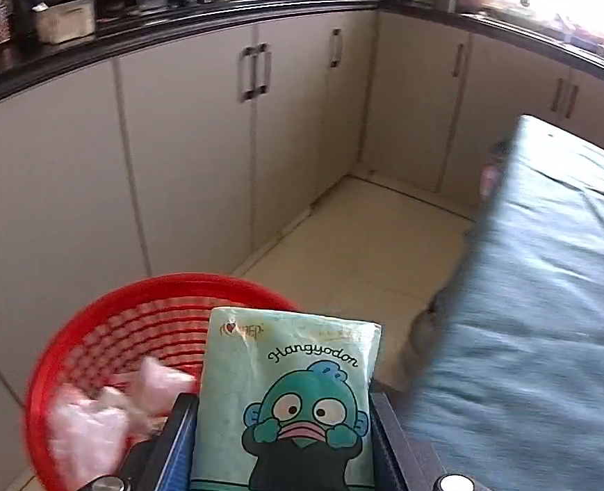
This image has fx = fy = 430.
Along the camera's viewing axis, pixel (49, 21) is 52.5 cm out.
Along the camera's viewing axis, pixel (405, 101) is 156.2 cm out.
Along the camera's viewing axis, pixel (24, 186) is 54.2 cm out.
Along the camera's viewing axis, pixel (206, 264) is 109.2 cm out.
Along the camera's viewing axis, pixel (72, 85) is 55.2 cm out.
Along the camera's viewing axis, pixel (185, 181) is 89.4 cm out.
